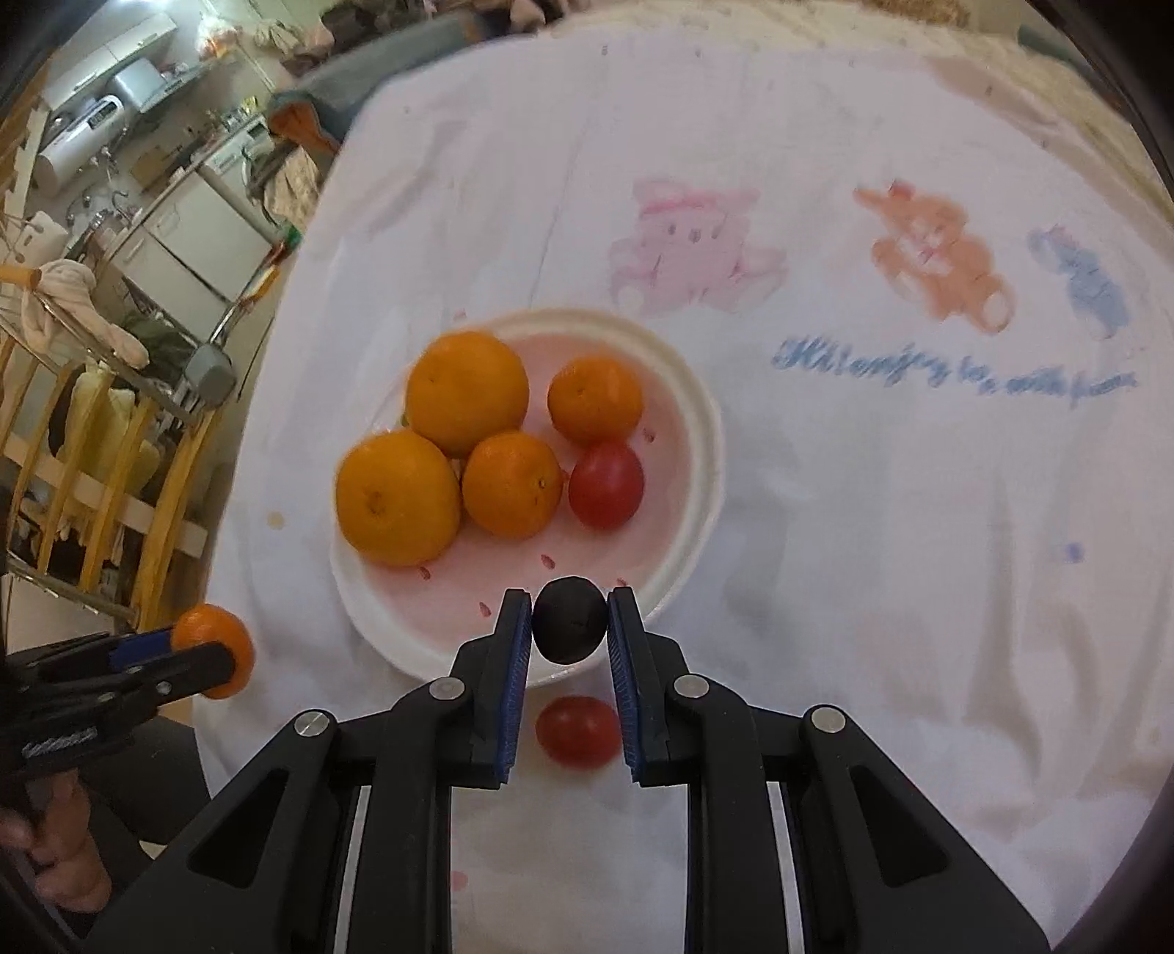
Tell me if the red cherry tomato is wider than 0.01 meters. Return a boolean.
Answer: True
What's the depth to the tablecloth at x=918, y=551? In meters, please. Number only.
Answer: 0.140
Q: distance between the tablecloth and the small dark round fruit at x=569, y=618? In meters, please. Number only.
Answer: 0.142
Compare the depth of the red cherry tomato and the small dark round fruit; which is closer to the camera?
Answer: small dark round fruit
